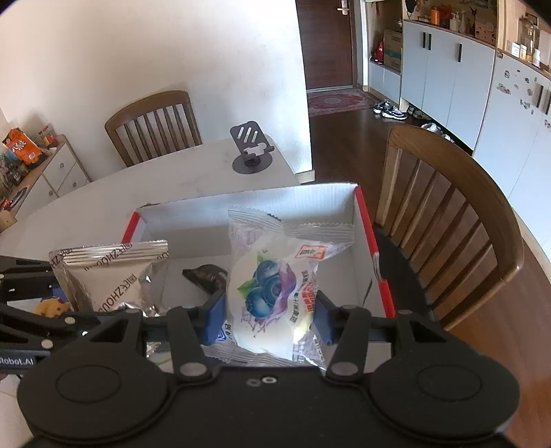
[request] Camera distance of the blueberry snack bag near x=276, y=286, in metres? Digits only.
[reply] 0.12
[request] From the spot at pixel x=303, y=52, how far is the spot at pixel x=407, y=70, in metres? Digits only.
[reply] 1.02
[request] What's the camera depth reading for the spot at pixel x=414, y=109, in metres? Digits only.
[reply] 1.76
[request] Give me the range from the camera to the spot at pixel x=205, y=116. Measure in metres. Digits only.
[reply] 1.05
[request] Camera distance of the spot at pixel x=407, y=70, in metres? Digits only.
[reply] 1.50
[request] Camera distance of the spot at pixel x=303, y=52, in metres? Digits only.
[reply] 2.00
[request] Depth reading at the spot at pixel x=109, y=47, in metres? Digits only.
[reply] 0.67
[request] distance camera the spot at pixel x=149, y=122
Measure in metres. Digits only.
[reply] 0.99
